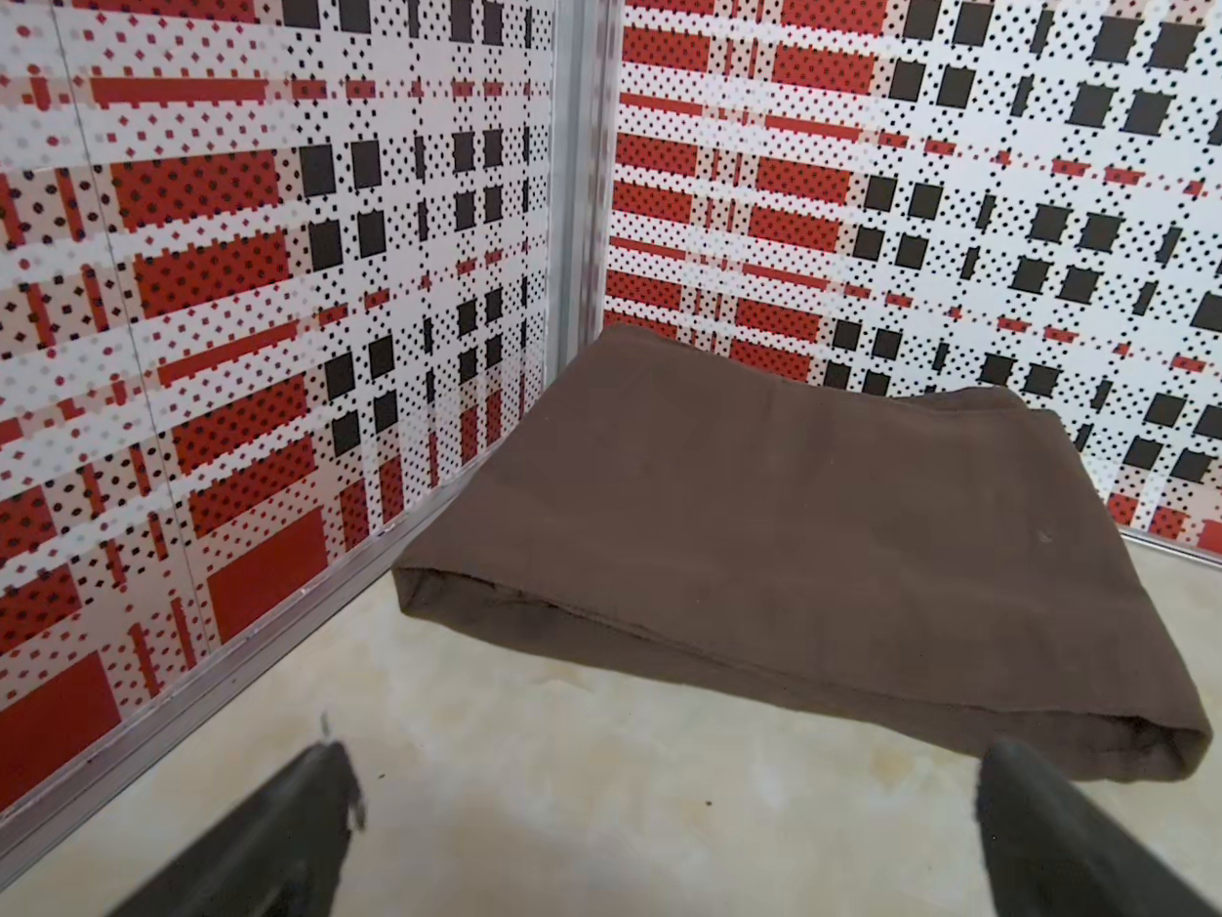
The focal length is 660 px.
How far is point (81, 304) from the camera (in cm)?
23.8
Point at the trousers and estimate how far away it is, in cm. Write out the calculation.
Pixel: (808, 557)
Opposite edges: (490, 457), (1157, 612)
Apparent size = √((1157 - 490)² + (612 - 457)²) = 685 px
True size ≈ 33.0 cm
Depth = focal length · true size / apparent size = 660 · 33.0 / 685 = 31.8 cm
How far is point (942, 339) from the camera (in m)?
0.49
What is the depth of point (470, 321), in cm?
45.9
